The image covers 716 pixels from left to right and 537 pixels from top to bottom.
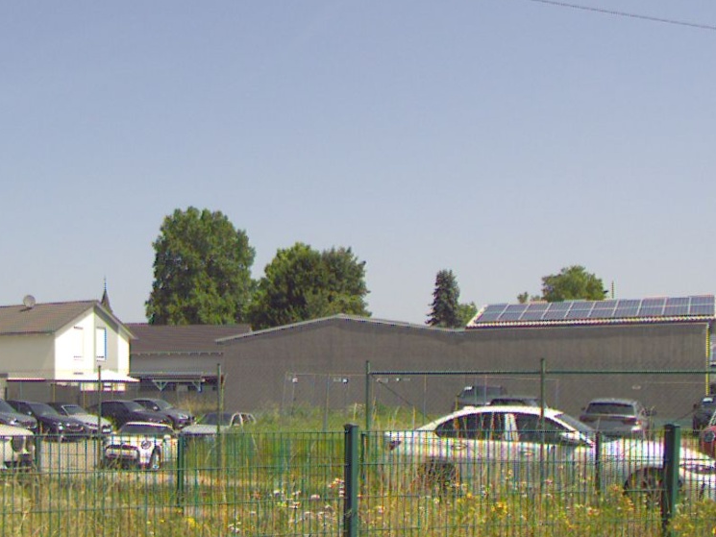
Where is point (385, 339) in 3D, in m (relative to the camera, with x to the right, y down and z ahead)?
(1.25, 3.45, 49.01)

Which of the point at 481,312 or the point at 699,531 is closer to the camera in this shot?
the point at 699,531

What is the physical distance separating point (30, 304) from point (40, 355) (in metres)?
5.60

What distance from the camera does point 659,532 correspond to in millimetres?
6856

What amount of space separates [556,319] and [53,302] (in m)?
33.5

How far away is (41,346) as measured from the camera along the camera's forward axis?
59.0 m

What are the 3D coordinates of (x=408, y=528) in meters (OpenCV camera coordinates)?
(0.34, 1.72, 6.59)

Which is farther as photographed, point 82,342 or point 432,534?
point 82,342

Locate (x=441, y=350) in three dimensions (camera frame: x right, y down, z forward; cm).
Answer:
(388, 389, 4808)

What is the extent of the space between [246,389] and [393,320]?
8.82 meters

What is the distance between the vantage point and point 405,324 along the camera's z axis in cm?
4883

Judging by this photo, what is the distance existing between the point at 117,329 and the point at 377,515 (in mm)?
61589

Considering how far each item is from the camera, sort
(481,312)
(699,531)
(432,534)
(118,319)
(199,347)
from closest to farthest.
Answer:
1. (432,534)
2. (699,531)
3. (481,312)
4. (118,319)
5. (199,347)

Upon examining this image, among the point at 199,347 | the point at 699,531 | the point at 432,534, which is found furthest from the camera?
the point at 199,347

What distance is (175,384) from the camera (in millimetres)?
57436

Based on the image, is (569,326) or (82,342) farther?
(82,342)

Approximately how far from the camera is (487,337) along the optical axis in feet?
156

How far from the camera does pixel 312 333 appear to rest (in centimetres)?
5028

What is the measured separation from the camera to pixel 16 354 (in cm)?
5963

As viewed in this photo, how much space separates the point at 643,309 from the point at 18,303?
40036mm

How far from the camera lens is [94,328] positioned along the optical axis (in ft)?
208

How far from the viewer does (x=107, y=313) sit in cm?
6468

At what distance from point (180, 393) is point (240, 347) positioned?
4.50 m
